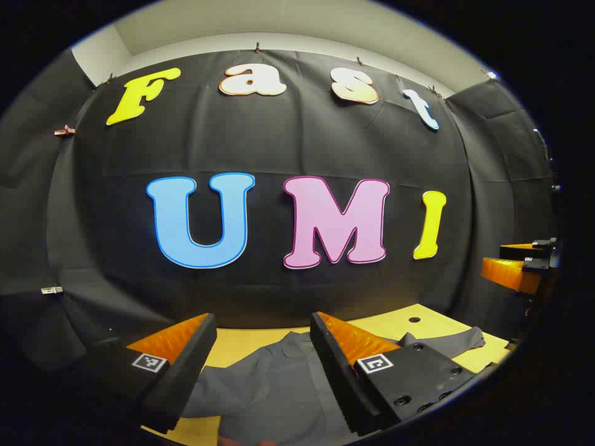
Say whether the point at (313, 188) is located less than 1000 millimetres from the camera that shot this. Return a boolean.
true

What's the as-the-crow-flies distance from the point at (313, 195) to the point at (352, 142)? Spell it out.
two hundred fifty-eight millimetres

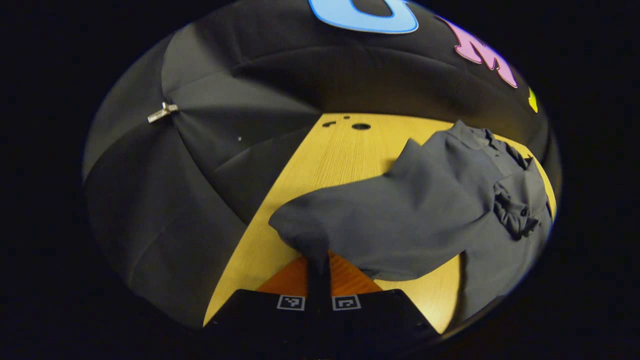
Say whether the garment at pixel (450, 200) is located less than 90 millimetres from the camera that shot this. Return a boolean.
false

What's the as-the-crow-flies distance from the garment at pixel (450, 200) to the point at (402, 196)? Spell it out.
seventy-seven millimetres

